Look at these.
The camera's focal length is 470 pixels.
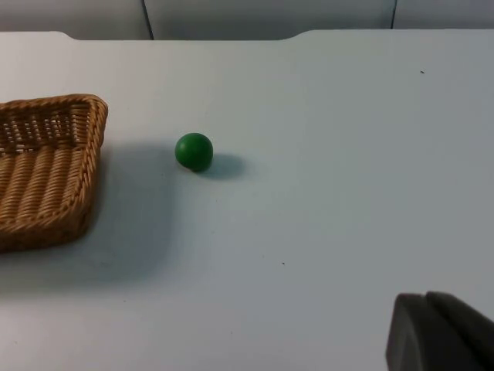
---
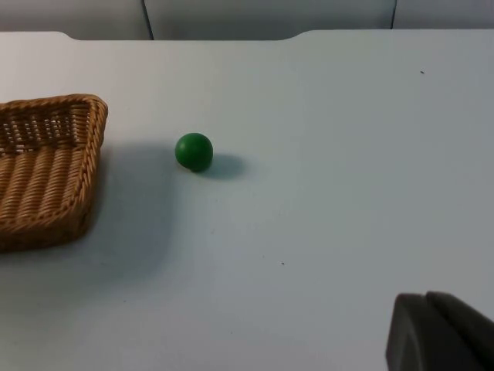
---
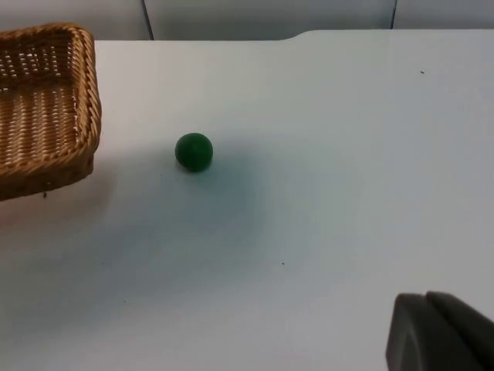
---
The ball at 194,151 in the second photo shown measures 0.04 m across.
